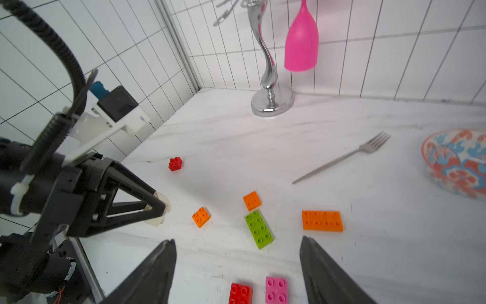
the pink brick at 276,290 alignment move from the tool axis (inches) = 2.3 right, then 7.7 down
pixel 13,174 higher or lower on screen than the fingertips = higher
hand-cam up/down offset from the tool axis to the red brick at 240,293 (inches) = 8.4 down
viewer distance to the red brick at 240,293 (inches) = 10.4
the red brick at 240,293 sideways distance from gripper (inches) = 0.2 right
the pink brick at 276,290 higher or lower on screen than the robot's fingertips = lower
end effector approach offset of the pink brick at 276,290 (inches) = 3.1
